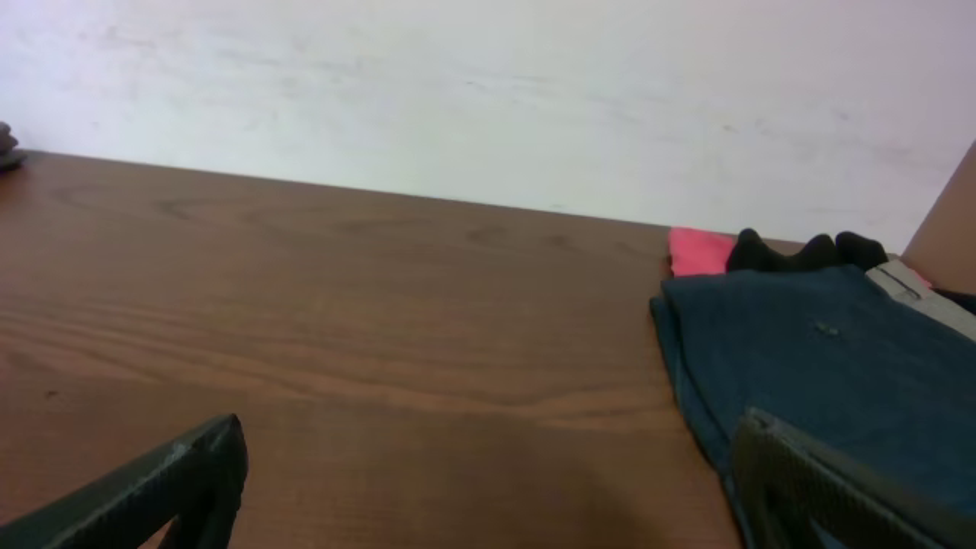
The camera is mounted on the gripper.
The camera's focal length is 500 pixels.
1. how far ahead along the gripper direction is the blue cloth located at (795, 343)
Around 23.0 centimetres.
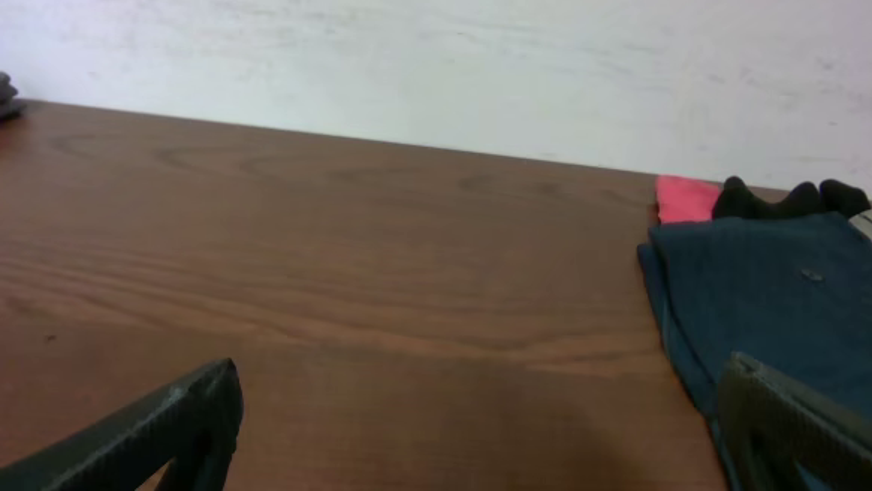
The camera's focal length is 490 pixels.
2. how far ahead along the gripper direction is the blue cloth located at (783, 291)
Around 22.8 centimetres.
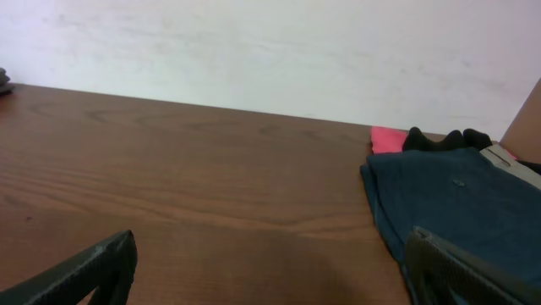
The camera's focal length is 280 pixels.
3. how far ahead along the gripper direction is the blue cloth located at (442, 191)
Around 22.8 centimetres.
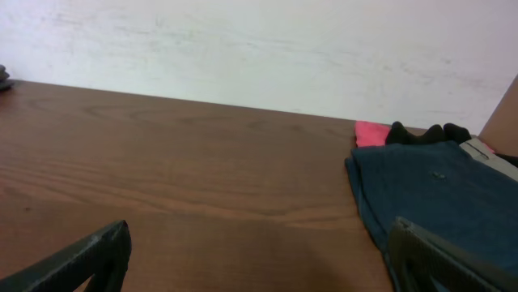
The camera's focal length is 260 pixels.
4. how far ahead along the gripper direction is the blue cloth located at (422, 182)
Around 23.0 centimetres.
